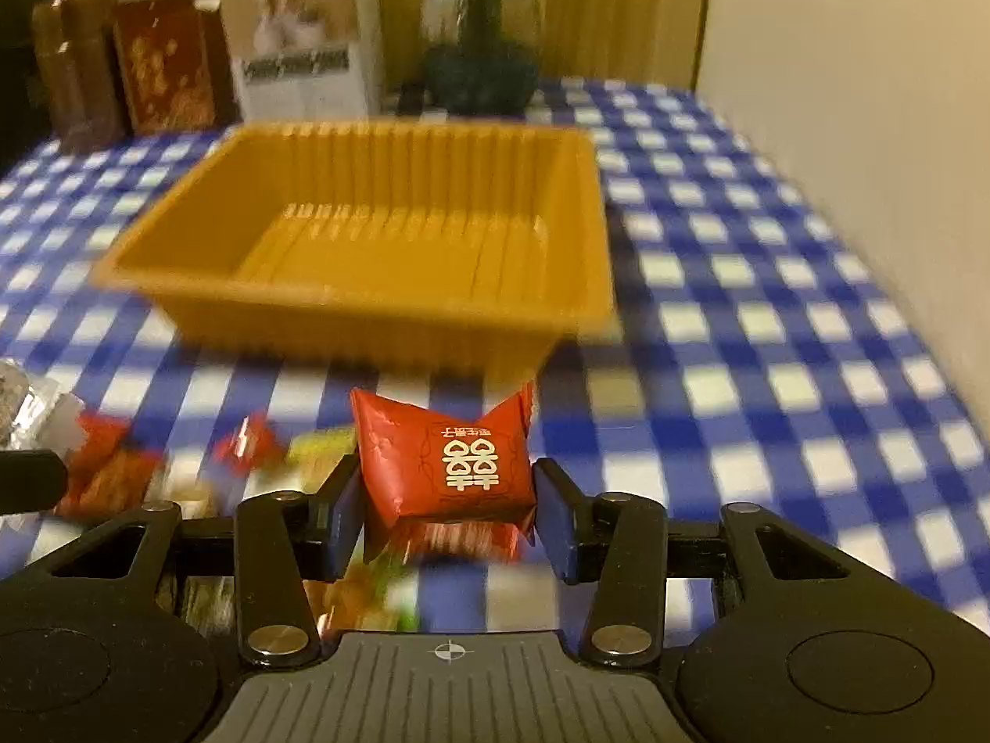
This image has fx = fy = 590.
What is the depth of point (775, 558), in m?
0.07
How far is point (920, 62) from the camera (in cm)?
27.6
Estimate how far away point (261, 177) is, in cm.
42.7
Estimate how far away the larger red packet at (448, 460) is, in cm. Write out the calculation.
True size ≈ 3.9 cm
Edge pixels: (361, 463), (528, 458)
Size in pixels = √((528 - 361)² + (463 - 458)²) = 167 px
Depth = focal length · true size / size in pixels = 590 · 3.9 / 167 = 13.8 cm
